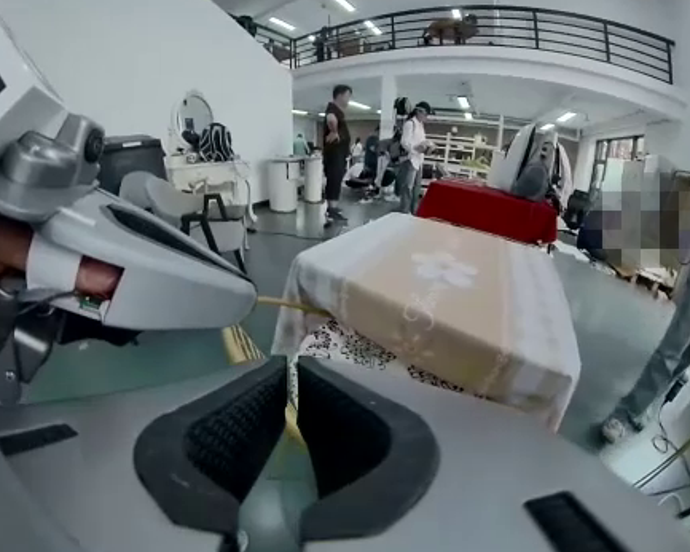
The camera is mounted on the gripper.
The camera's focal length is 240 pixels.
Would the spot at (x=188, y=228) be more than 20 inches from the camera in this shot? (yes/no)
Yes.
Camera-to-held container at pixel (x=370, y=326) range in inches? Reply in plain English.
No held container in view, so I can't say.
I'm trying to figure out if the table at pixel (x=458, y=286) or the spot at (x=356, y=235) is closer to the camera. Which? Reply in plain English.
Between the table at pixel (x=458, y=286) and the spot at (x=356, y=235), the one closer to the camera is the table at pixel (x=458, y=286).
